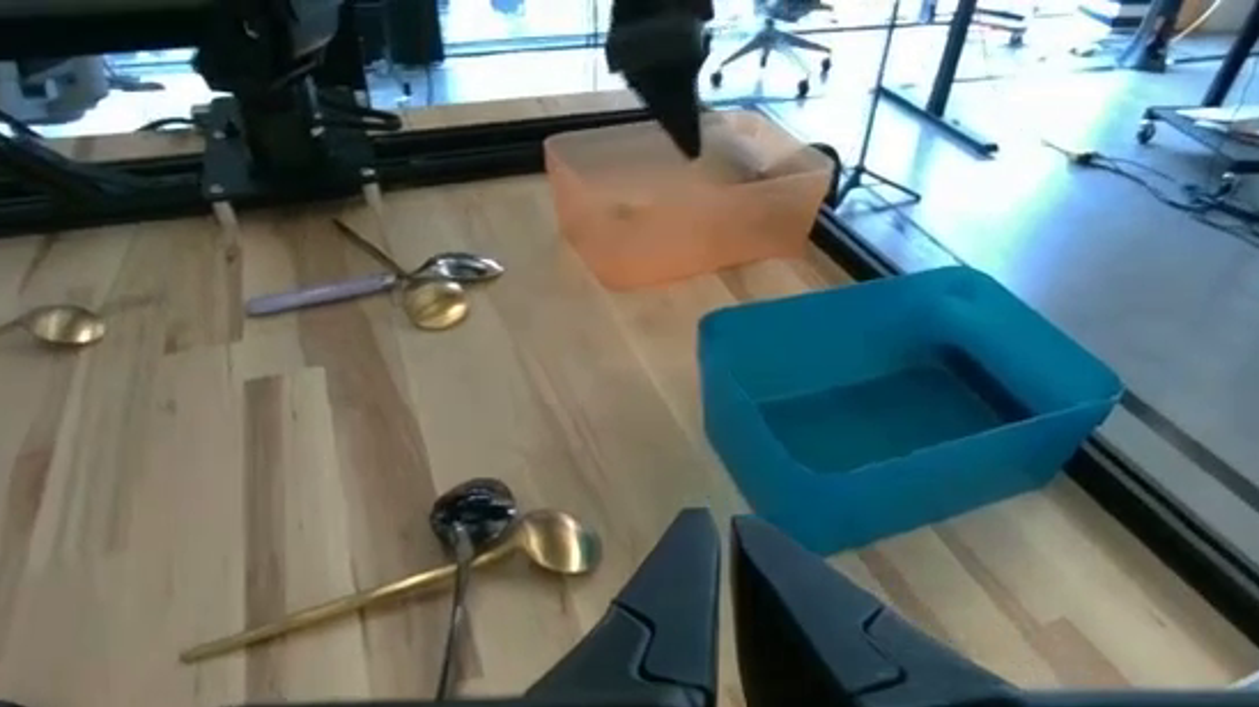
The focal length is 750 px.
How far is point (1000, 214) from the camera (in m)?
2.548
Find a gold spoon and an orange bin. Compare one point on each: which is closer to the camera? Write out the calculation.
Gold spoon: at (545, 535), depth: about 34.4 cm
Orange bin: at (667, 216), depth: about 50.1 cm
Comparison: 34.4 < 50.1
Closer to the camera: gold spoon
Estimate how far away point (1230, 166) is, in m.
2.766
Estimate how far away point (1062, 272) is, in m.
2.288
